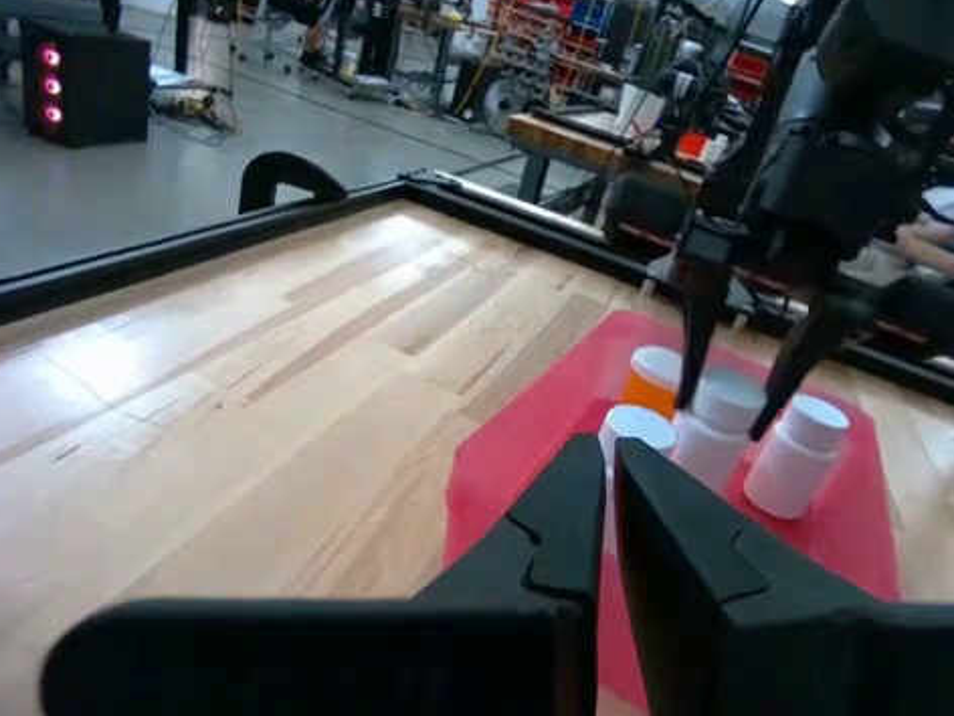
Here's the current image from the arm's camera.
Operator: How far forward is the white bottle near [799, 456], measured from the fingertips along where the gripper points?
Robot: 24.7 centimeters
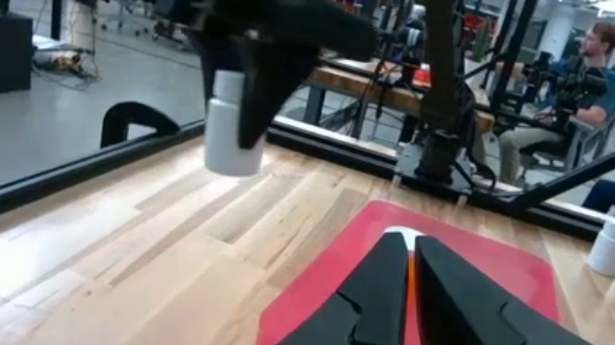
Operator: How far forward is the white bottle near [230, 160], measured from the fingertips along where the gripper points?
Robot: 22.2 centimeters
